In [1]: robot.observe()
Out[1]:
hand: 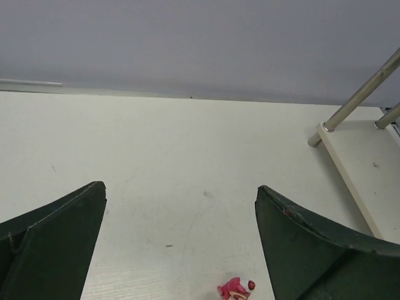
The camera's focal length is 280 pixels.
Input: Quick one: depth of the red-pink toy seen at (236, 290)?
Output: 414 millimeters.
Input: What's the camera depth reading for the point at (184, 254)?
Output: 472 millimeters.
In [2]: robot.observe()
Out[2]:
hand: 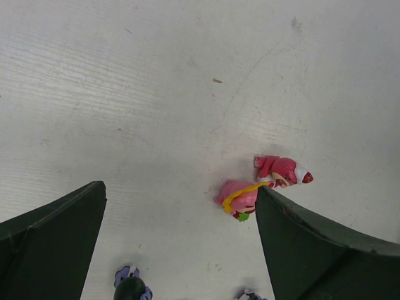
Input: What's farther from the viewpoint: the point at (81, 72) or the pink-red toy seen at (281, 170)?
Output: The pink-red toy seen at (281, 170).
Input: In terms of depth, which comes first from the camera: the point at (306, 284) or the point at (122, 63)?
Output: The point at (306, 284).
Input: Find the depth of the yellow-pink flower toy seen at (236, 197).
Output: 299 millimeters.
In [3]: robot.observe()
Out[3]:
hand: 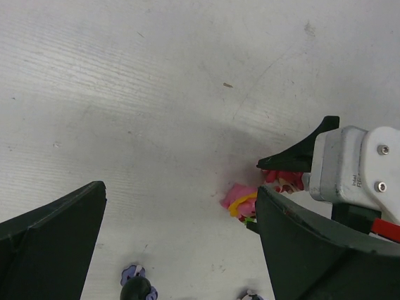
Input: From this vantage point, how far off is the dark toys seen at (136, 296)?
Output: 270 millimeters.
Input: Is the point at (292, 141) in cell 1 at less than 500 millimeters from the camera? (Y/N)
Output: N.
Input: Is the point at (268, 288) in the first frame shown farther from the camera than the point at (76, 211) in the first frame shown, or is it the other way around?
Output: The point at (268, 288) in the first frame shown.
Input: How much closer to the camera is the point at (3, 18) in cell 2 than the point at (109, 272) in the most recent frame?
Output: 71 millimeters.
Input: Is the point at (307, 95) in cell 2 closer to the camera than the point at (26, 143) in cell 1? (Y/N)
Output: Y.
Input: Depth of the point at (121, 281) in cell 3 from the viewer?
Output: 304 millimeters.
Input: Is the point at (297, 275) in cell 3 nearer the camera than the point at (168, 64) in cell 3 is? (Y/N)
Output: Y.
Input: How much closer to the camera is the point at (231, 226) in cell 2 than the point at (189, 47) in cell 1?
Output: 245 millimeters.
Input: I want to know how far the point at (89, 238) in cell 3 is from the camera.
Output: 124 millimeters.
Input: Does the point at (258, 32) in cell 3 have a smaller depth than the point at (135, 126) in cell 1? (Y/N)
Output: Y.
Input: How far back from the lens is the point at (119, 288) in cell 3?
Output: 315 millimeters.
